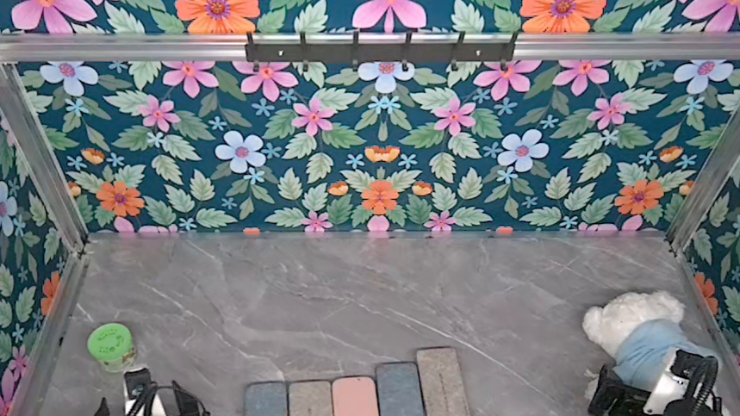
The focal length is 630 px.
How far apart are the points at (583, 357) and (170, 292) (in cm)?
72.6
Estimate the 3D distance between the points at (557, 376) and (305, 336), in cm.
42.2
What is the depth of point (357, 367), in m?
1.044
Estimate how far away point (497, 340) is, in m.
1.072
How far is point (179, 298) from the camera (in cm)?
113.2
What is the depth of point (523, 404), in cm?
99.3
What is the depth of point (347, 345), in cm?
106.1
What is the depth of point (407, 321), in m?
1.096
